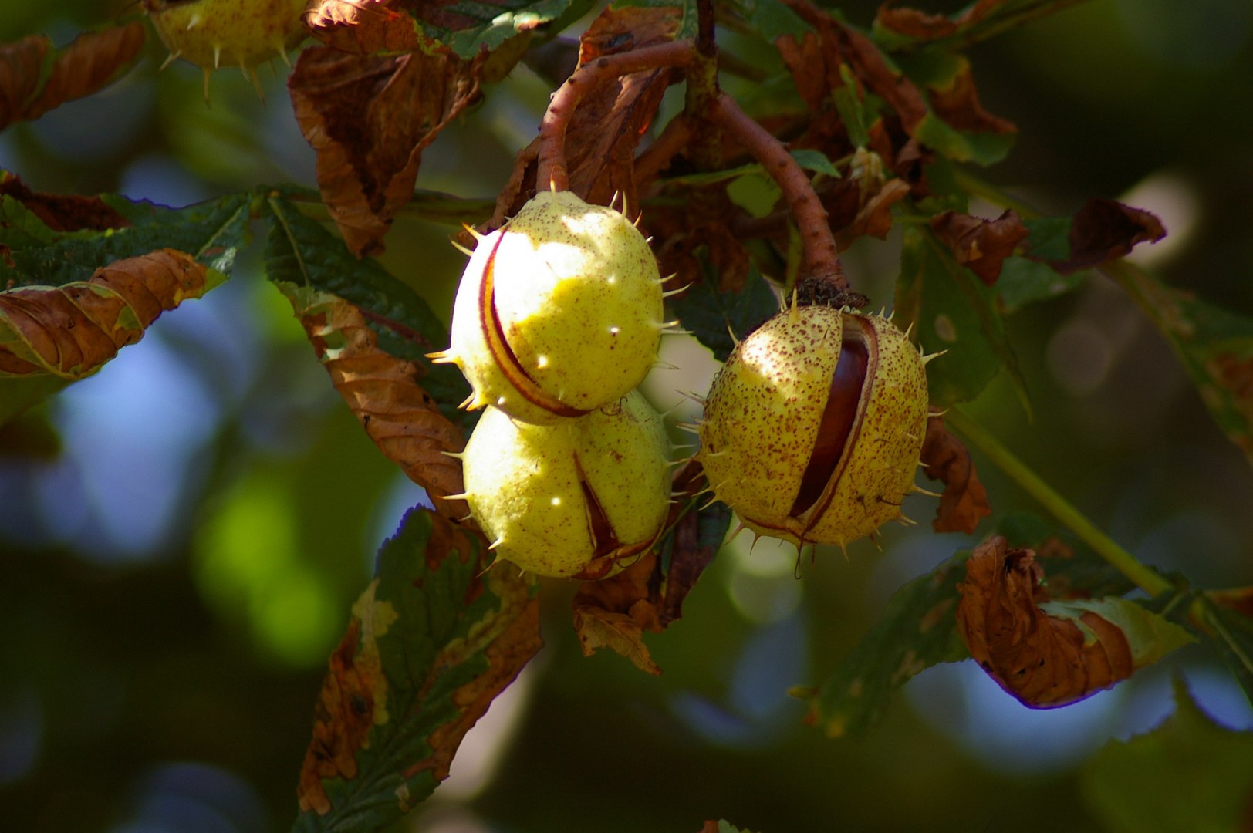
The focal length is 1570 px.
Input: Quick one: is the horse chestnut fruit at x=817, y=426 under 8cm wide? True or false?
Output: True
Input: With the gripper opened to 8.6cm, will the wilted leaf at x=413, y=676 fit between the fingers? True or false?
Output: True
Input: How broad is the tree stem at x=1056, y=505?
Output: 0.5cm
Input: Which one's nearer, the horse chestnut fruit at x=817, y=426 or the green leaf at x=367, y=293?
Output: The horse chestnut fruit
